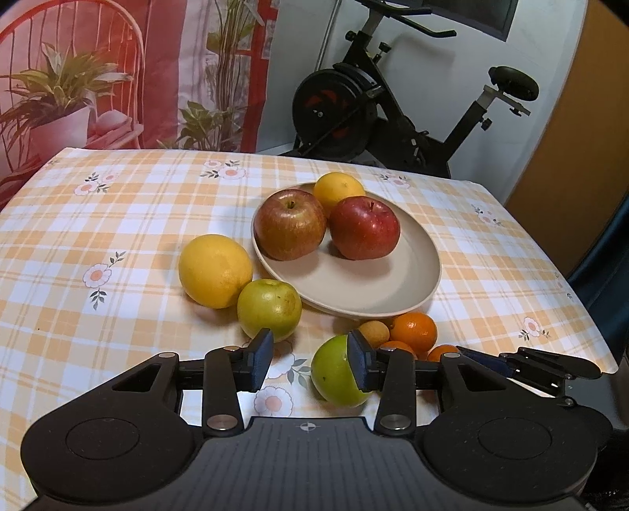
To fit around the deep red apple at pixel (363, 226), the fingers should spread 2.6 inches.
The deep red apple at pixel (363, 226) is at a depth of 10.2 inches.
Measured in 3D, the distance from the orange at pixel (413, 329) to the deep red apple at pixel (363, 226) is 3.9 inches.
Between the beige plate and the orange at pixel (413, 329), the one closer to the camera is the orange.
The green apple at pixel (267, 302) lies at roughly 7.7 inches from the camera.
